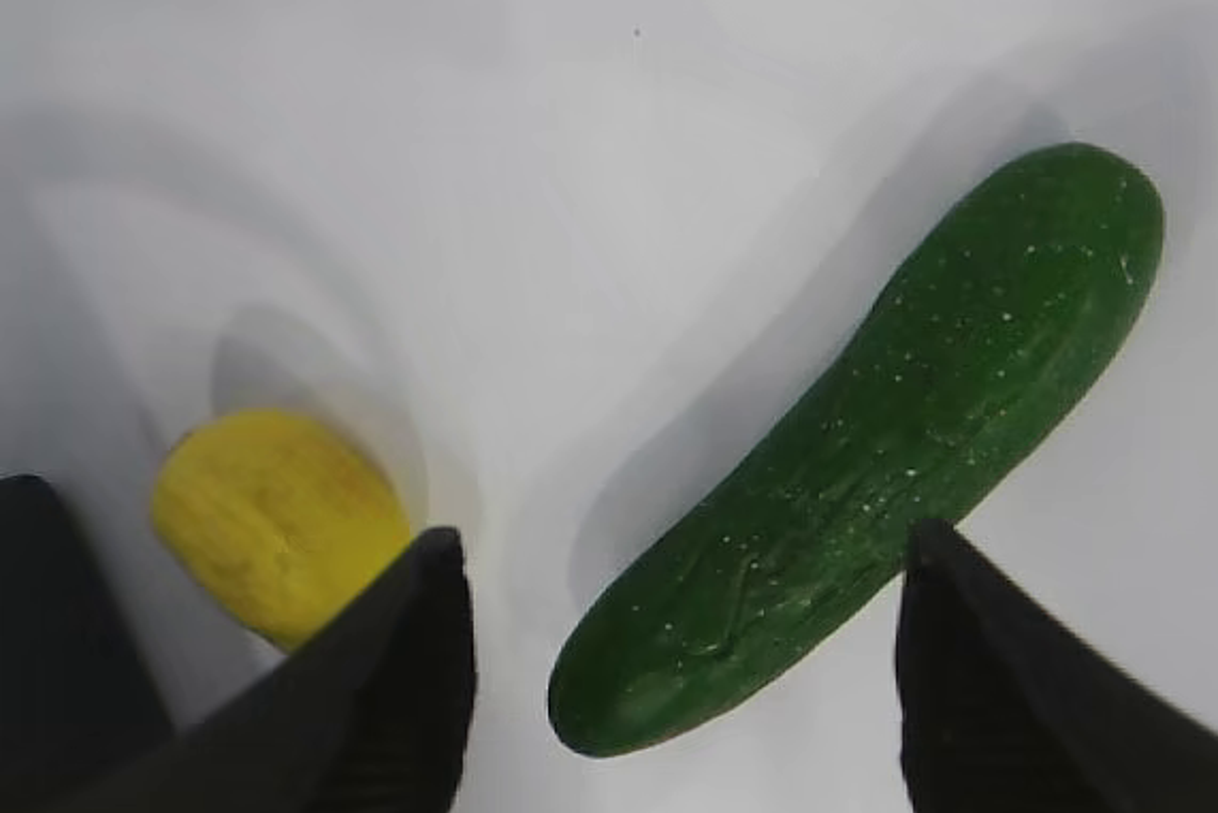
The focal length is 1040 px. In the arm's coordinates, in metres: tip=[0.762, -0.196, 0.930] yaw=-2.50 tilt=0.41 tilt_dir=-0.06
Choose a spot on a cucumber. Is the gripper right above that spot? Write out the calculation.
Cucumber: pixel (896, 440)
Where the gripper would land: (826, 421)
Gap right in the image ~ 0.015 m
Gap up in the image ~ -0.003 m
Image right, in the arm's axes = (cos(yaw), sin(yaw)) = (cos(-2.50), sin(-2.50)) = (-0.801, -0.598)
Image up, in the arm's axes = (-sin(yaw), cos(yaw)) = (0.598, -0.801)
Move = gap right * image right + gap up * image up = 0.015 * (-0.801, -0.598) + (-0.003) * (0.598, -0.801) = (-0.014, -0.007) m
Goal = tip + move = (0.762, -0.196) + (-0.014, -0.007) = (0.748, -0.203) m
Distance to move = sqrt((-0.014)**2 + (-0.007)**2) = 0.016 m
Lined up (within 0.02 m)? 0.016 < 0.02, so yes
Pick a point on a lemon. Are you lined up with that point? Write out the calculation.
Lemon: pixel (280, 523)
Where the gripper would land: (826, 421)
Gap right in the image ~ -0.135 m
Gap up in the image ~ -0.034 m
Image right, in the arm's axes = (cos(yaw), sin(yaw)) = (cos(-2.50), sin(-2.50)) = (-0.801, -0.598)
Image up, in the arm's axes = (-sin(yaw), cos(yaw)) = (0.598, -0.801)
Move = gap right * image right + gap up * image up = -0.135 * (-0.801, -0.598) + (-0.034) * (0.598, -0.801) = (0.088, 0.108) m
Goal = tip + move = (0.762, -0.196) + (0.088, 0.108) = (0.850, -0.088) m
Distance to move = sqrt(0.088**2 + 0.108**2) = 0.139 m
Lined up (within 0.02 m)? 0.139 >= 0.02, so no
